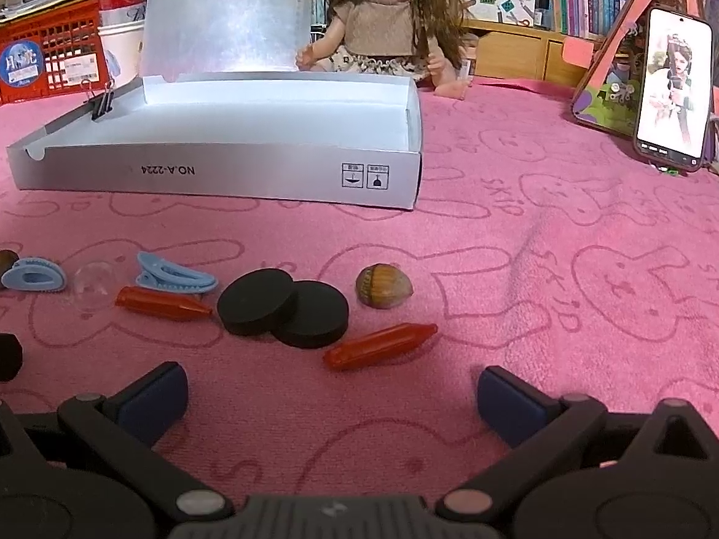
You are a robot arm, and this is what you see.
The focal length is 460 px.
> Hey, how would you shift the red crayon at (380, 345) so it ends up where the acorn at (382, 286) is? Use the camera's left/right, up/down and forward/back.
0.1 inches to the right, 0.8 inches up, 0.9 inches forward
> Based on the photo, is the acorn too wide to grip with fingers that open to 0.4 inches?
Yep
